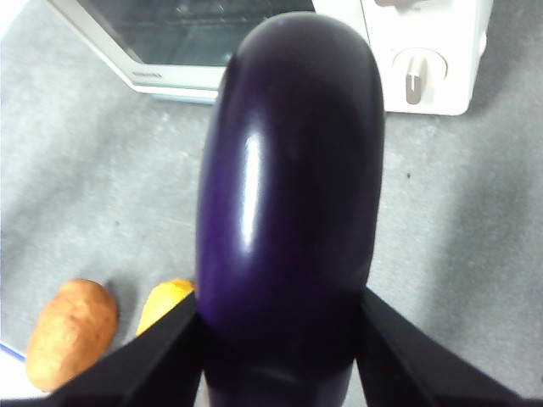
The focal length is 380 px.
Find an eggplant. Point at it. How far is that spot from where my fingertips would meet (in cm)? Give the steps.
Where the fingertips would meet: at (281, 294), depth ≈ 12.3 cm
Eggplant: at (293, 164), depth ≈ 7.6 cm
Forward = object depth − fingertip depth = 7.6 − 12.3 = -4.7 cm
Right of the fingertips ≈ 0.2 cm
Down from the fingertips ≈ -3.7 cm
Straight-line distance = √(forward² + right² + down²) = √((-4.7)² + 0.2² + (-3.7)²) = 6.0 cm
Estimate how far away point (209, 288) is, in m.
0.087
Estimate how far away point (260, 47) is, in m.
0.081
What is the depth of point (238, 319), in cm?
8.4
